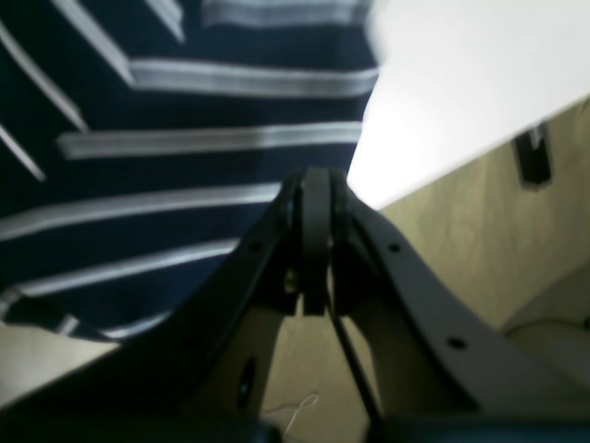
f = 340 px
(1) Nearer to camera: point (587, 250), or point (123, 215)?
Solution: point (123, 215)
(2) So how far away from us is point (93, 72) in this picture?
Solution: about 0.147 m
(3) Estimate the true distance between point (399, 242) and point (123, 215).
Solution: about 0.138 m
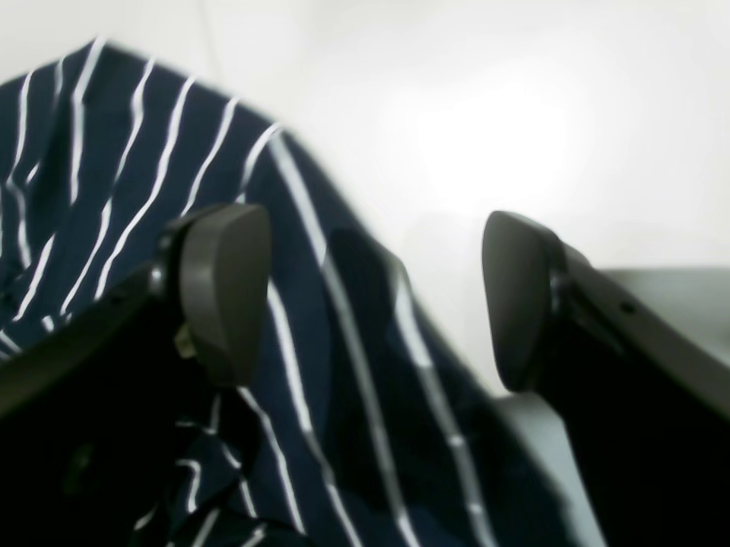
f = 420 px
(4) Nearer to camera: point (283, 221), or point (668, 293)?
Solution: point (668, 293)
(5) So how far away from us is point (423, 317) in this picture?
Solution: about 0.143 m
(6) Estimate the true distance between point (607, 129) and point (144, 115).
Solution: about 0.196 m
